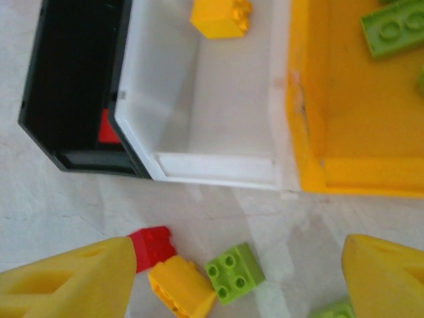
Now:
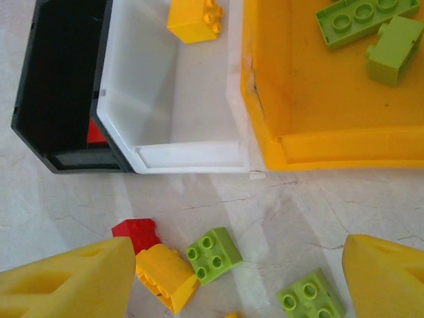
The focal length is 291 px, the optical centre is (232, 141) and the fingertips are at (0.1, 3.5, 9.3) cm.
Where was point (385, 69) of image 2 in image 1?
out of view
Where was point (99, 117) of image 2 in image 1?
[117, 121]
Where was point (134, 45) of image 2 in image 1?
[156, 41]
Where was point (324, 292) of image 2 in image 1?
out of view
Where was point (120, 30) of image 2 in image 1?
[142, 25]
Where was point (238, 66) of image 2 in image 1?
[282, 80]
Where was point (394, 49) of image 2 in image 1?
out of view
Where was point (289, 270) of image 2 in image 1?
[316, 294]
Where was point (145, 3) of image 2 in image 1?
out of view
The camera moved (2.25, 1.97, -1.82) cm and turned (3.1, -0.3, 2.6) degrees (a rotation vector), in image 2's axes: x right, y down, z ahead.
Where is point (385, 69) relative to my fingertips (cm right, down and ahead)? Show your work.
In image 1: out of view, so can't triangulate
Estimated depth ≈ 18.3 cm
Right of the camera = (x - centre x) · depth / focal length = (385 - 232) · 18.3 / 291 = 9.6 cm
Down from the camera = (y - centre y) · depth / focal length = (69 - 141) · 18.3 / 291 = -4.5 cm
From the fingertips = (right, down, depth) - fingertips = (9.6, -4.5, 18.3) - (0.1, 3.5, 9.3) = (9.5, -8.0, 9.0) cm
Would closing now pinch that exact spot? no
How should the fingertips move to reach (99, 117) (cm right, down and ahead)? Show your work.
In image 1: (117, 121)
Lens distortion: small
Corrected for the turn = (117, 121) rotated by (-3.1, 0.3, -2.6) degrees = (119, 142)
Shift in y = 142 - 117 = 25 px
Pixels from centre = 142 - 141 = 1 px
Depth = (focal length · move down - pixels from centre · move ahead) / shift = (291 · 1.97 - 1 · (-1.82)) / 25 = (573.27 - (-1.82)) / 25 = 575.09 / 25 = 23.0 cm
Right of the camera = (x - centre x) · depth / focal length = (99 - 232) · 23.0 / 291 = -10.5 cm
Down from the camera = (y - centre y) · depth / focal length = (117 - 141) · 23.0 / 291 = -1.9 cm
From the fingertips = (right, down, depth) - fingertips = (-10.5, -1.9, 23.0) - (0.1, 3.5, 9.3) = (-10.6, -5.4, 13.7) cm
Would closing now pinch that exact spot? no
